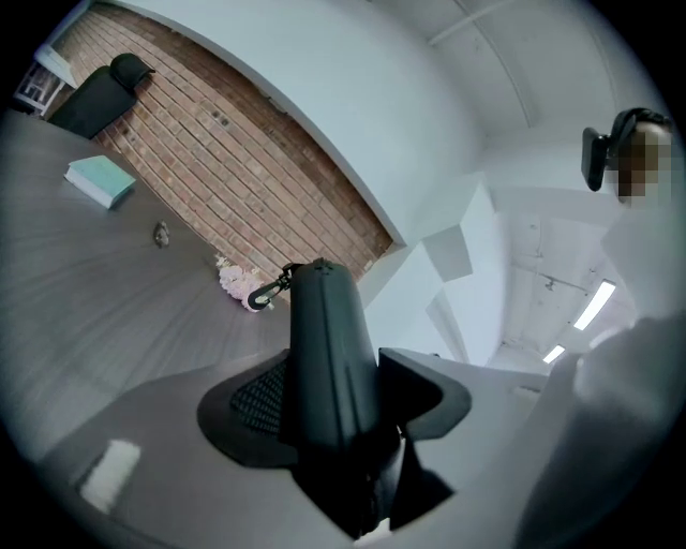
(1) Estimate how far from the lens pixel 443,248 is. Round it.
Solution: Maybe 81 centimetres.
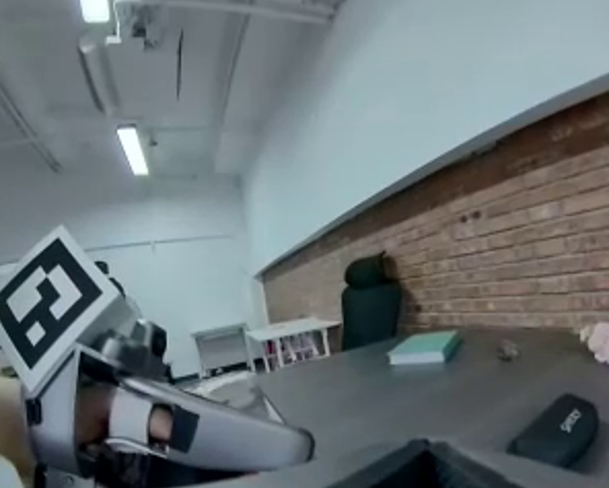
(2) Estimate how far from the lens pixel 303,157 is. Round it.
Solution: Maybe 239 centimetres.
